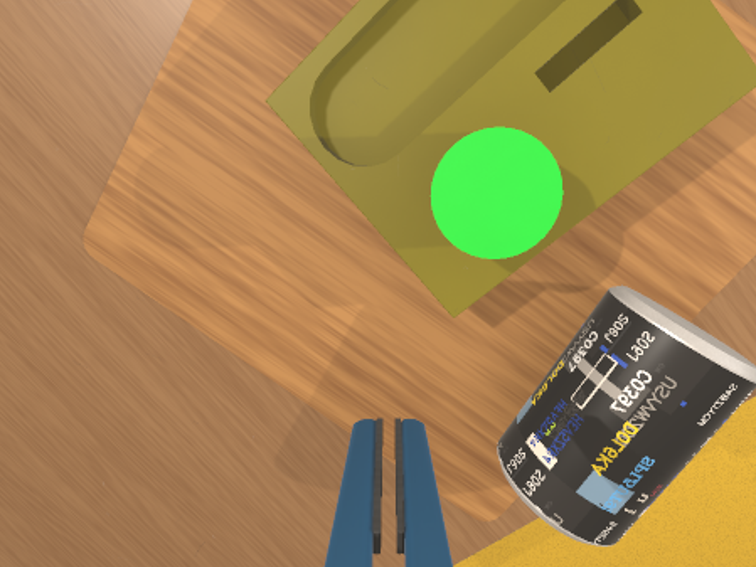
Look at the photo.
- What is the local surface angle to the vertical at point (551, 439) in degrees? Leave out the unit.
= 39
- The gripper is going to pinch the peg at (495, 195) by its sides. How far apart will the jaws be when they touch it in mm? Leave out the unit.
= 50
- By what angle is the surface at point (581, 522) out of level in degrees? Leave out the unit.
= 0
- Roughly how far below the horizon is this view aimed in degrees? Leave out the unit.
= 73
